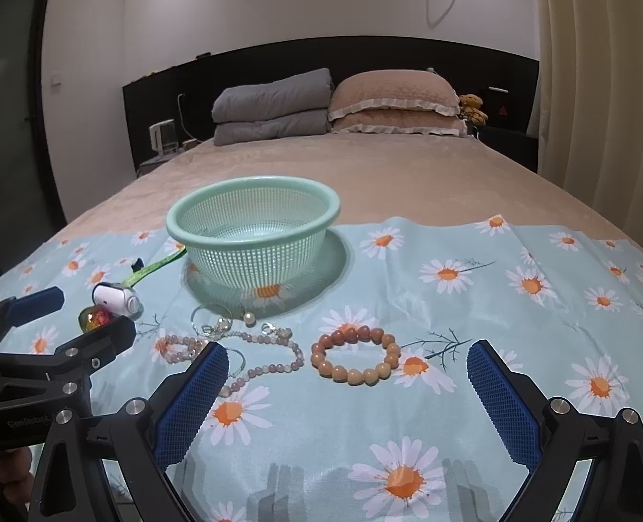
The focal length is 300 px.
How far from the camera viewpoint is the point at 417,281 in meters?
0.308

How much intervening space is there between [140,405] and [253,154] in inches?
40.00

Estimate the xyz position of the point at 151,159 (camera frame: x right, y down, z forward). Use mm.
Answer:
(-1137, -666, 1649)

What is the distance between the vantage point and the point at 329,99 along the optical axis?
1.311 meters

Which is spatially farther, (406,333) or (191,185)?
(191,185)

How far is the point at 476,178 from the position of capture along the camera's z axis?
24.67 inches

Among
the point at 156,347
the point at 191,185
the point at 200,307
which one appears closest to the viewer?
the point at 156,347

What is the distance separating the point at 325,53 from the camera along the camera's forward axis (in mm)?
1469

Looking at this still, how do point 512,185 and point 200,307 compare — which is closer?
point 200,307

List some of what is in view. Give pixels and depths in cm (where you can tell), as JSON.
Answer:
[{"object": "pink bead necklace", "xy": [259, 355]}, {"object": "pearl earring", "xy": [248, 319], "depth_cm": 28.3}, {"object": "iridescent ball", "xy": [93, 317], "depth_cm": 26.9}, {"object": "orange bead bracelet", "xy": [356, 356]}, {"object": "white case", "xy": [115, 300], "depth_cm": 28.6}, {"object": "mint green mesh basket", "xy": [254, 211]}]

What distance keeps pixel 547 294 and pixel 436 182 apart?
0.408 m

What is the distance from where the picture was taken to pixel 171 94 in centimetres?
168.6

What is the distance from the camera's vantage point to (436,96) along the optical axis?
1.193m

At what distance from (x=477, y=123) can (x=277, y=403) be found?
1.688 m

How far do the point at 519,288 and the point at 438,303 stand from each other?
0.336 ft

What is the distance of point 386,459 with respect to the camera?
153 millimetres

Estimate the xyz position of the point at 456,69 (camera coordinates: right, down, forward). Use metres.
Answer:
(0.804, -1.186, 1.399)

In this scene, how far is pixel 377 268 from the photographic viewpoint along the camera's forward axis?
341 millimetres
